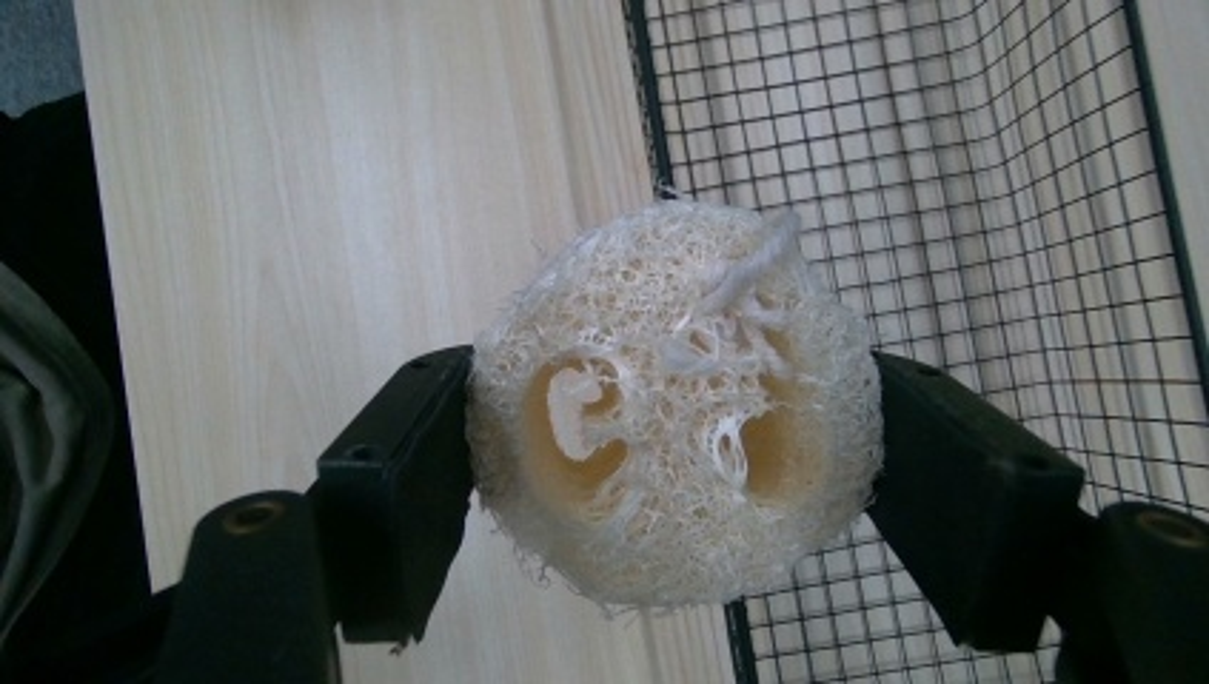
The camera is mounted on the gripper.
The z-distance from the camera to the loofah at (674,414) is 7.5 cm.
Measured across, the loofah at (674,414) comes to 5.4 cm.
